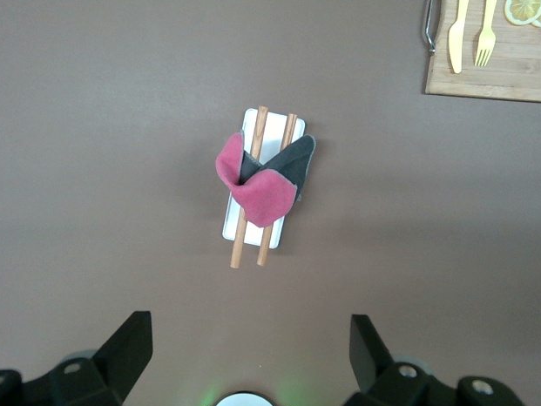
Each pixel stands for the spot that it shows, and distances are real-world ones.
The distance from pixel <203, 395> to pixel <440, 143> is 69cm.
The distance from pixel <46, 99> to pixel <197, 79> is 27cm.
The distance from pixel <170, 208> to pixel <293, 343> is 36cm.
The depth at pixel <203, 395> is 71cm.
